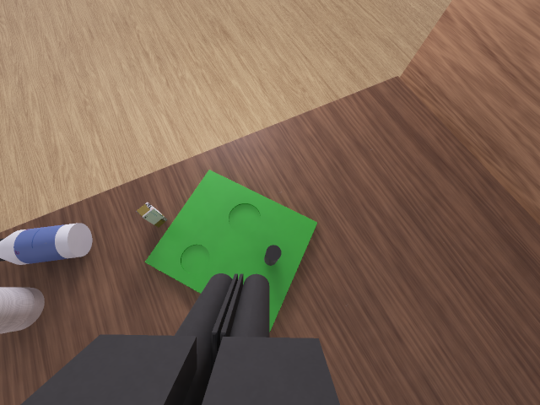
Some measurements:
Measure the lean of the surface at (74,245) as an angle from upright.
0°
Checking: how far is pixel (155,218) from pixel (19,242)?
16 cm
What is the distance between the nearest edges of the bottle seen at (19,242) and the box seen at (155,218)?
9 cm
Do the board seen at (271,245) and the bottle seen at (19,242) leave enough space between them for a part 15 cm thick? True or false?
false
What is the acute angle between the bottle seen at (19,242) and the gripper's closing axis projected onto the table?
10°
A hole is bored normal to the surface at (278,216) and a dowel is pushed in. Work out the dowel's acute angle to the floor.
90°
